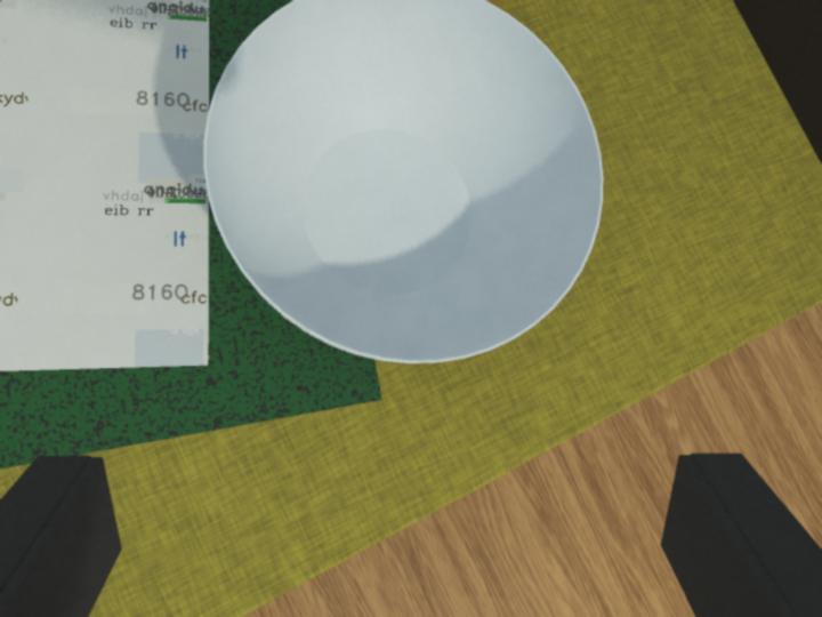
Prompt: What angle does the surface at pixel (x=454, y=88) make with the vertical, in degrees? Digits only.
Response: 38

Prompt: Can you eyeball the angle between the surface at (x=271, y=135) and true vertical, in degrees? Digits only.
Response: 39

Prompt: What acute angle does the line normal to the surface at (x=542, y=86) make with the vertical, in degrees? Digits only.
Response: 74

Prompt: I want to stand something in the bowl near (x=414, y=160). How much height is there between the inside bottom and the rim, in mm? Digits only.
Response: 63

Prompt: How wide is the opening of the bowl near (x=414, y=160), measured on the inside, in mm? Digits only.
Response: 164

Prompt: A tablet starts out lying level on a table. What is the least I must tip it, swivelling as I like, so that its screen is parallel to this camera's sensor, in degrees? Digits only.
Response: 15

